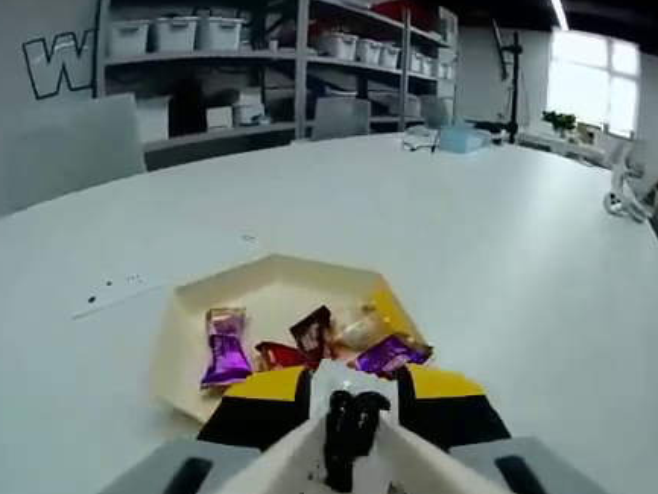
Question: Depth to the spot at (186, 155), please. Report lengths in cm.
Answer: 242.1

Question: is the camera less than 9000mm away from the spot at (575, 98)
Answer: Yes

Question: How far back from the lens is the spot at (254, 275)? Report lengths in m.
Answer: 0.304

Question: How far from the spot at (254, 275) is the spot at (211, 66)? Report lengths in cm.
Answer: 251.9

